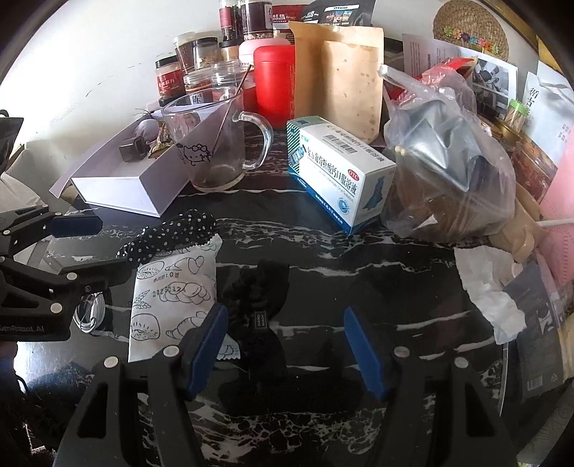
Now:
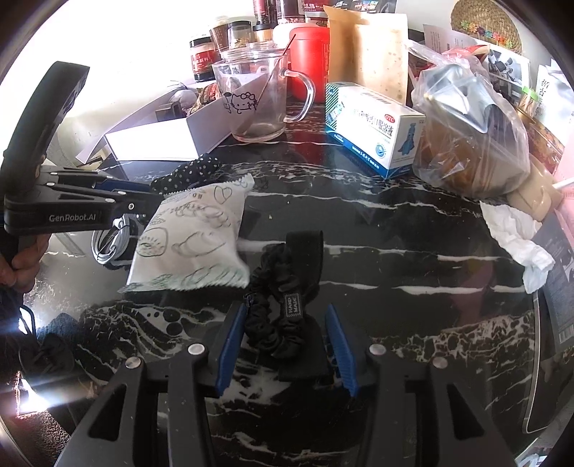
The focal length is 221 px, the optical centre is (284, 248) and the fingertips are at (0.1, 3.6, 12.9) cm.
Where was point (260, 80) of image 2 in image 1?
[216, 123]
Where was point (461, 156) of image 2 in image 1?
[435, 209]
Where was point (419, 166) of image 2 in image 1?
[387, 216]
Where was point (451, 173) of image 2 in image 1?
[423, 225]
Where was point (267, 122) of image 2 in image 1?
[227, 164]
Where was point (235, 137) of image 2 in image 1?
[194, 186]
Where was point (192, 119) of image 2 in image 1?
[145, 175]
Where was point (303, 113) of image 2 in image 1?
[262, 158]
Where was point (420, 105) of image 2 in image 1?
[392, 149]
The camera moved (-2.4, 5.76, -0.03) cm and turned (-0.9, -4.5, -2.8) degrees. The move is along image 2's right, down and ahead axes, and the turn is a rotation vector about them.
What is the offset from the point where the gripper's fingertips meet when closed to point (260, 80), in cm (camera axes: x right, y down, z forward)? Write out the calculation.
In image 1: (216, 123)
Lens distortion: too large to triangulate
Depth ≈ 18.0 cm
Right of the camera ≈ -2.4 cm
Down from the camera ≈ -17.5 cm
From the fingertips = (right, down, depth) − fingertips = (-2.4, -17.5, 18.0) − (0.1, 3.6, 12.9) = (-2.5, -21.1, 5.1) cm
If I closed now, would that point be between the fingertips? no
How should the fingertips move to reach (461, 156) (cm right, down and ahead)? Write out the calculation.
In image 1: (435, 209)
Lens distortion: too large to triangulate
Depth ≈ 14.3 cm
Right of the camera ≈ 16.5 cm
Down from the camera ≈ -8.6 cm
From the fingertips = (right, down, depth) − fingertips = (16.5, -8.6, 14.3) − (0.1, 3.6, 12.9) = (16.4, -12.2, 1.4) cm
If I closed now, would that point be between the fingertips? no
